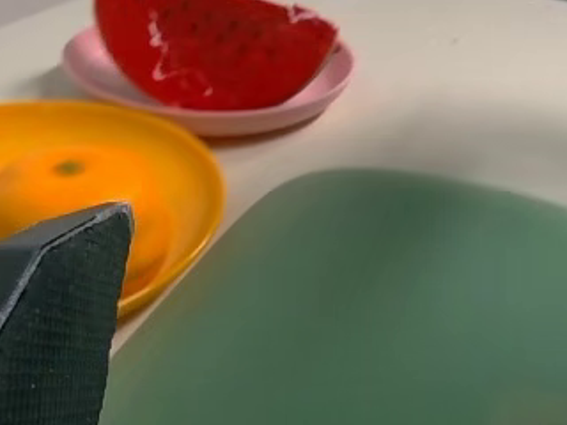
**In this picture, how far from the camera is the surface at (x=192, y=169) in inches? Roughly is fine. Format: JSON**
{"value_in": 14}

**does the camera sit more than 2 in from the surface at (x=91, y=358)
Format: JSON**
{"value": true}

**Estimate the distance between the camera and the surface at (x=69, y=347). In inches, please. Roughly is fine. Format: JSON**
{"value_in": 3}

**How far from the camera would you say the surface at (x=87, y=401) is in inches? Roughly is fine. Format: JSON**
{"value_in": 3}

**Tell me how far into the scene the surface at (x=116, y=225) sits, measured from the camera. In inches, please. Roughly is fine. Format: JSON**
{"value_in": 4}

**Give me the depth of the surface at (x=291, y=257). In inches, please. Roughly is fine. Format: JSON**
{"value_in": 12}

